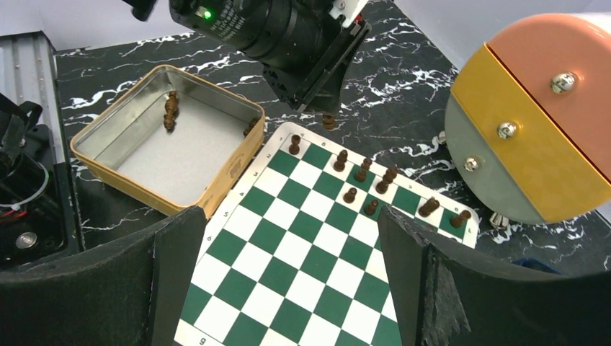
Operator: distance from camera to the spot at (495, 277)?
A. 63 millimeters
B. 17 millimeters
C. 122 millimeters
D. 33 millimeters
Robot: A.
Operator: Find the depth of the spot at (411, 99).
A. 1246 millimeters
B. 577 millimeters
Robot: B.
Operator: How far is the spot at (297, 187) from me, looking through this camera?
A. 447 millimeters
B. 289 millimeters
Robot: A.
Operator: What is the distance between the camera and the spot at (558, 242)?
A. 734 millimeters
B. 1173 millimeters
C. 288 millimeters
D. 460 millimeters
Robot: D.
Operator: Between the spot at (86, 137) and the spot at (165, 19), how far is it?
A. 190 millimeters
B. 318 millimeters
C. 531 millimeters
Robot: B.
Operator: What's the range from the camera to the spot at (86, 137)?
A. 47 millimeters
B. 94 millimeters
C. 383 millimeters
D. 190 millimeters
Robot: C.
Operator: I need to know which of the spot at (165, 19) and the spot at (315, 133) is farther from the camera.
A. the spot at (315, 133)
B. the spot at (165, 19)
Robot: B.
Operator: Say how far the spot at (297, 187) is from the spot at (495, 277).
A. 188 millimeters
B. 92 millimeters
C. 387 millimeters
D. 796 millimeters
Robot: C.
